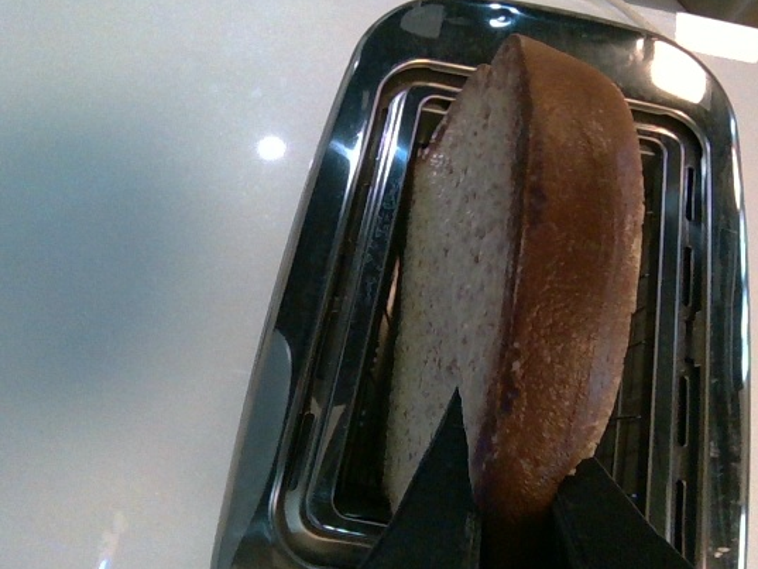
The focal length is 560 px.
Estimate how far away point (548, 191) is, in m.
0.07
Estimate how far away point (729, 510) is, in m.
0.17
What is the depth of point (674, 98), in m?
0.21
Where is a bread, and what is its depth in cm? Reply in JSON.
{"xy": [522, 263], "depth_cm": 7.1}
